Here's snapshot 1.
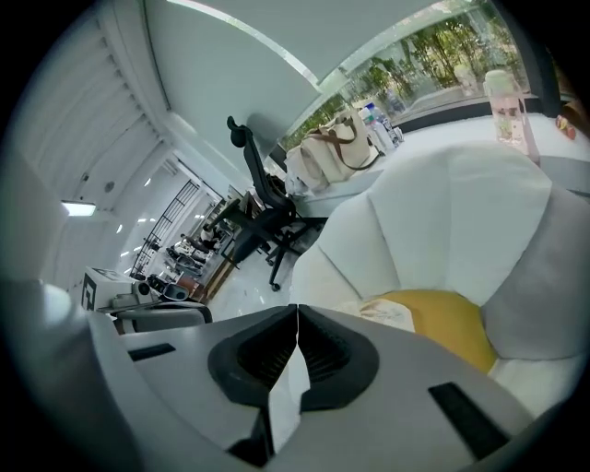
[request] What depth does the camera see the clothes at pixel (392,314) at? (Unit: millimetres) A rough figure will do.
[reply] 293 mm
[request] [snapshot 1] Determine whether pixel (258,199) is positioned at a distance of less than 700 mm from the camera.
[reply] No
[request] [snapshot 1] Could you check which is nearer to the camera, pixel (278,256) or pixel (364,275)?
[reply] Pixel (364,275)
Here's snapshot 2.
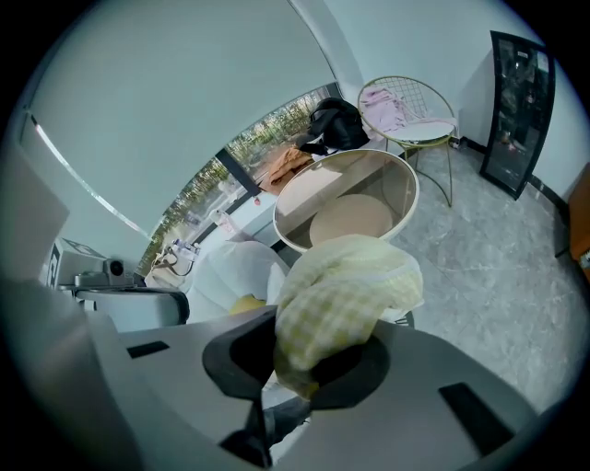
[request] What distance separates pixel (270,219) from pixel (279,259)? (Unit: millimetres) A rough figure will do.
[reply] 351 mm
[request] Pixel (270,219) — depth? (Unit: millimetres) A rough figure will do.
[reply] 901 mm
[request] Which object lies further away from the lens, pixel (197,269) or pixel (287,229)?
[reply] Pixel (197,269)
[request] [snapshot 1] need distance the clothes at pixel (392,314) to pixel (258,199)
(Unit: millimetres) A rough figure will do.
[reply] 1598 mm
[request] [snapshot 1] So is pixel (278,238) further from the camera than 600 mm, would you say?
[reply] Yes
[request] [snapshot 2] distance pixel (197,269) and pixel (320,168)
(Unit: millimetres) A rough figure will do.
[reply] 1024 mm
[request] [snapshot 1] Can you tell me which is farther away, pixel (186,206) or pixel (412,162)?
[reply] Pixel (186,206)
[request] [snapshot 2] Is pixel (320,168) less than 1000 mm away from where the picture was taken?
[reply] Yes
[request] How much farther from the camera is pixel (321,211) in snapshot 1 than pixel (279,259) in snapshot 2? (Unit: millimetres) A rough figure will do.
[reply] 439 mm
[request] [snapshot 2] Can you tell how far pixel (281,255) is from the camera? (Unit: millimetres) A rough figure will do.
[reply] 1135 mm
